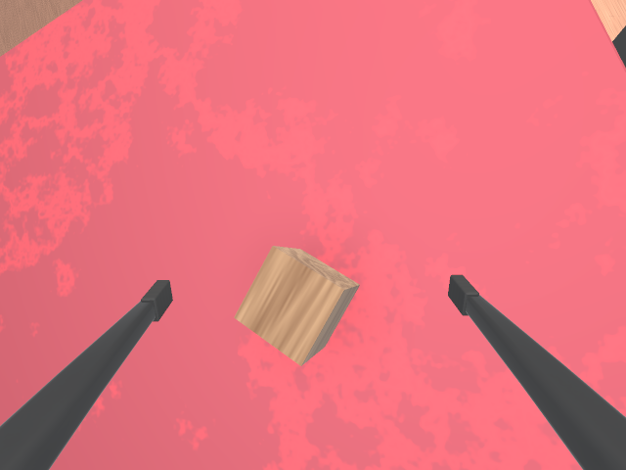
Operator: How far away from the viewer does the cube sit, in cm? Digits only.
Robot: 16.4
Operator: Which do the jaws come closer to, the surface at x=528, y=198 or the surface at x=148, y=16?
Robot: surface at x=528, y=198
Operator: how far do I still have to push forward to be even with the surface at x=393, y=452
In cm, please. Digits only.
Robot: 1.7
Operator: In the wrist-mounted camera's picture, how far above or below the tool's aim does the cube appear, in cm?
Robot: 2.2 down
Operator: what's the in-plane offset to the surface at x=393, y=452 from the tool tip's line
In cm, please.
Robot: 4.2 to the right; 10.4 down
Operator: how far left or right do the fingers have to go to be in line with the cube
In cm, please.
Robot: 0.7 to the left
